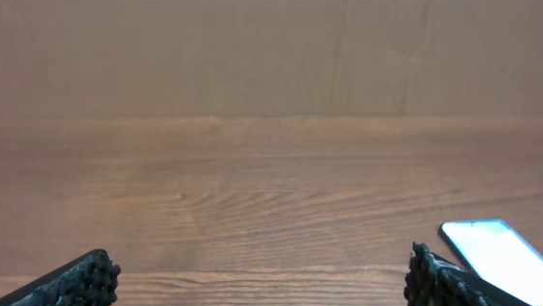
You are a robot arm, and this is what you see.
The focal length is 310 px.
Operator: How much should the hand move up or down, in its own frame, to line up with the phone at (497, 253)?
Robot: You'd move 15.6 centimeters down.
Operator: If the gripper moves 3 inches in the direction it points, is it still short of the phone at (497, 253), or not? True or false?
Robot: True.
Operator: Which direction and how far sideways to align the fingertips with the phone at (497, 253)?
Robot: Should be 23.8 centimeters right.
